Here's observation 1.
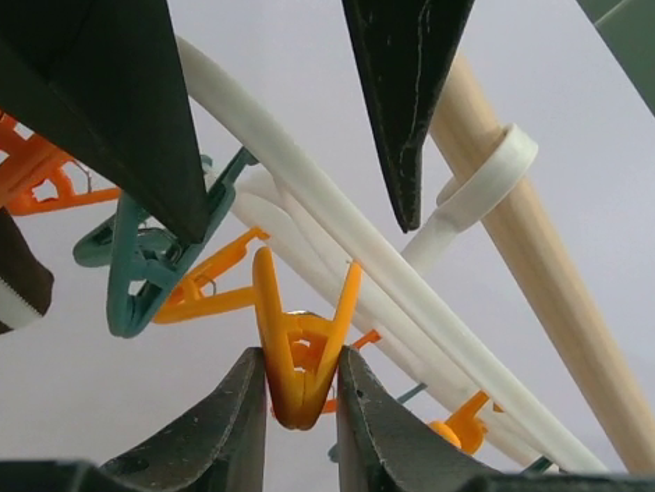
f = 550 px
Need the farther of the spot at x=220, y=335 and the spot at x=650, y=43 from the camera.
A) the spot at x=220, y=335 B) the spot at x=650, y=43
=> B
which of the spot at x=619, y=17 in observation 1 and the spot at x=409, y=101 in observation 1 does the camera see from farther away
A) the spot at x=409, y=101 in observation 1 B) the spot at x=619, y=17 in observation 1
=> B
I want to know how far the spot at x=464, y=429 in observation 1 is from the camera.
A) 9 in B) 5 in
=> A
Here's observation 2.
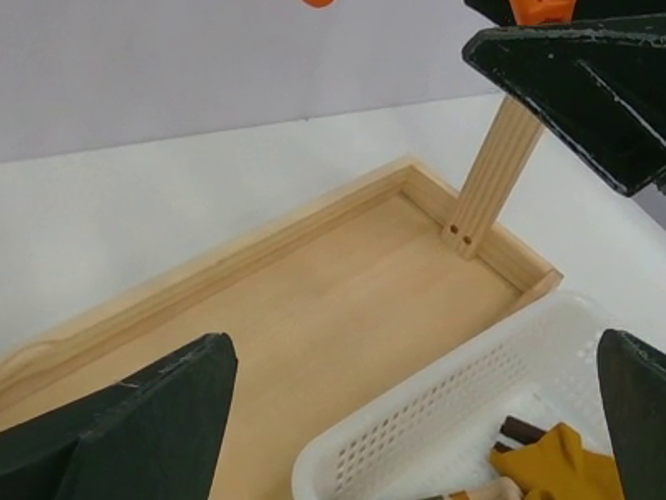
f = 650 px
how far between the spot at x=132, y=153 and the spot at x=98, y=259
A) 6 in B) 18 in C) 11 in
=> A
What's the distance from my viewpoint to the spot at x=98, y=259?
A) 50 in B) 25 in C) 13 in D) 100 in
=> B
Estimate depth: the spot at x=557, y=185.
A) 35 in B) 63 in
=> A
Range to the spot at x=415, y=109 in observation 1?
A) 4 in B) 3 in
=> A
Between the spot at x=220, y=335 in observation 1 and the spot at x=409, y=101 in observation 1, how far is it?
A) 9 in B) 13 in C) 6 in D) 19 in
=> D
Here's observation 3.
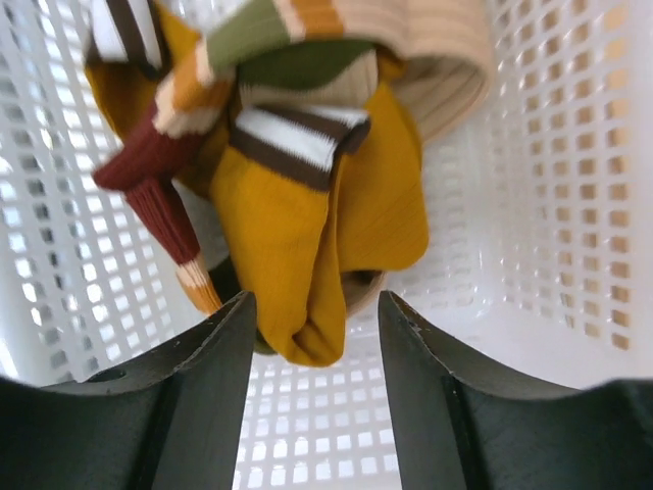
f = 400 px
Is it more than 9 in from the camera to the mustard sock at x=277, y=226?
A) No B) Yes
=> A
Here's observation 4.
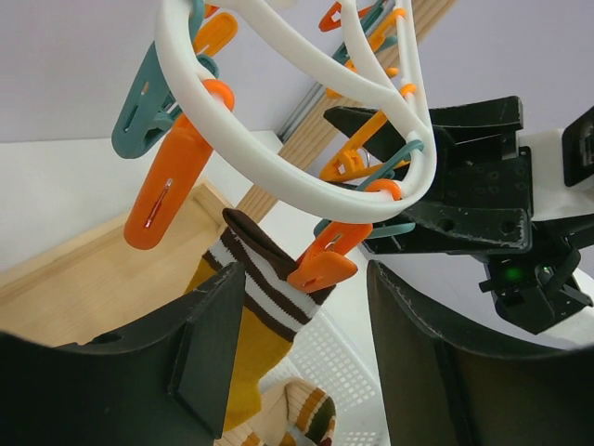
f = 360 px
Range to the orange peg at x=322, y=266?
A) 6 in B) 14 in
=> A
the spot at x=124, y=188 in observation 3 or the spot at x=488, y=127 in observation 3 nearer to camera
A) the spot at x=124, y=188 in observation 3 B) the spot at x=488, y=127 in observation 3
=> A
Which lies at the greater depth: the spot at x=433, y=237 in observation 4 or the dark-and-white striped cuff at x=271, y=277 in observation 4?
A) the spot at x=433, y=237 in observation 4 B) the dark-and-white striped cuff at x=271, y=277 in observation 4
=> A
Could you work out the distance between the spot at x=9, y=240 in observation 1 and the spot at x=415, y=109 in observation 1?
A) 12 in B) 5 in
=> B
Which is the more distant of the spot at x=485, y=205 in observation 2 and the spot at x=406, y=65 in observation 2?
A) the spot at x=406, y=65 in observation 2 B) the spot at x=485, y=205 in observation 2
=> A
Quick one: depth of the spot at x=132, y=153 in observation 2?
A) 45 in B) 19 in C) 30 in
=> C
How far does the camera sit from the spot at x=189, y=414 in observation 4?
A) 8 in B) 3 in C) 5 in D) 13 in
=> B
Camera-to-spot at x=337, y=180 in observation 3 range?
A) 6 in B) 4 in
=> A
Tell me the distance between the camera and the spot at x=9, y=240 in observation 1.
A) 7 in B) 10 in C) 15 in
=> A
